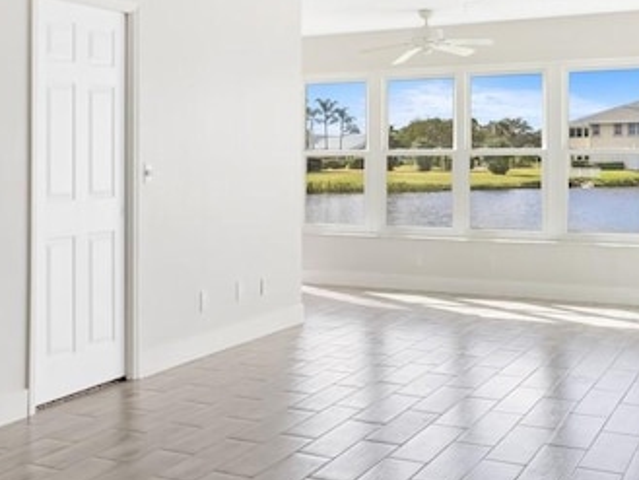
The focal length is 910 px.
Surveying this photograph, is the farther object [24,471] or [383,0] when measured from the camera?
[383,0]

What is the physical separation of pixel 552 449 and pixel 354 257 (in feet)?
17.7

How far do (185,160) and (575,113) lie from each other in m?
4.17

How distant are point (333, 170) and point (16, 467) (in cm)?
618

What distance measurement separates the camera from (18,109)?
456cm

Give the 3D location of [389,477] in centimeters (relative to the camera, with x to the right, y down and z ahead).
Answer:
(29, 96, 378)

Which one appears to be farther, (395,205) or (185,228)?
(395,205)

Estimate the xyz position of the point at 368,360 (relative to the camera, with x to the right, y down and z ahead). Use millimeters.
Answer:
(314, 773, 5935)

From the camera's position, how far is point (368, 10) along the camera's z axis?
788 centimetres

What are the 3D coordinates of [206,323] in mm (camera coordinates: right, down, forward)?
(-760, 558, 6174)

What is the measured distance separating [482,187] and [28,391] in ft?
17.7

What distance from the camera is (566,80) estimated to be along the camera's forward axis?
8.39m

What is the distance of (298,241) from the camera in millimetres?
7243

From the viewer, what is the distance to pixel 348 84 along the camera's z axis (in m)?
9.58

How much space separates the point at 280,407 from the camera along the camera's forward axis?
483 cm

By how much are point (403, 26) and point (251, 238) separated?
10.9 feet

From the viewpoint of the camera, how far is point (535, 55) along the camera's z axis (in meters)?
8.46

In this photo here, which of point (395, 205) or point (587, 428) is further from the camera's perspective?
point (395, 205)

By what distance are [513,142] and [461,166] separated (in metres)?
0.57

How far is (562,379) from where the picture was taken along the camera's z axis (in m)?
5.39

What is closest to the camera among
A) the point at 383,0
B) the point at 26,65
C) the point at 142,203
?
the point at 26,65

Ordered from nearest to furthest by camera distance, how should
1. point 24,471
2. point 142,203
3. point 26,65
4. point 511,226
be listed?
point 24,471 → point 26,65 → point 142,203 → point 511,226

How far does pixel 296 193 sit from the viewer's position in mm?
7151
